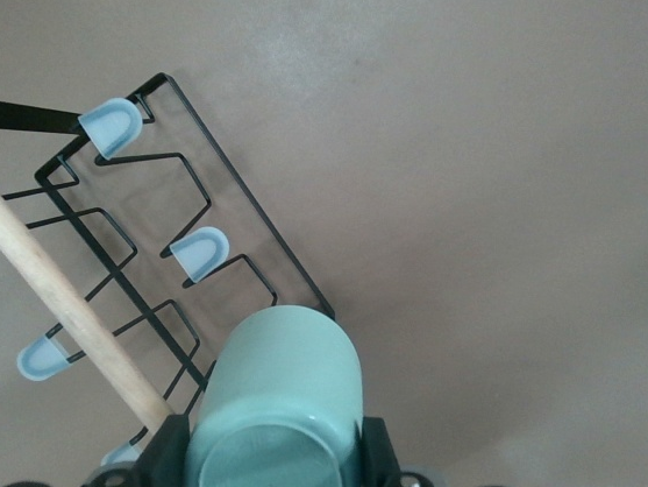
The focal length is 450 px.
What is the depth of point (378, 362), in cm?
38.0
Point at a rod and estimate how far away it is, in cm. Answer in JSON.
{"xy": [43, 273], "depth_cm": 17.0}
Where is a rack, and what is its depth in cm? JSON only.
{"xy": [235, 226], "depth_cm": 35.6}
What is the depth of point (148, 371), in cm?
39.4
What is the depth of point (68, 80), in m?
0.332
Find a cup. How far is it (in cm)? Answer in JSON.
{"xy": [276, 436], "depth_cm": 12.9}
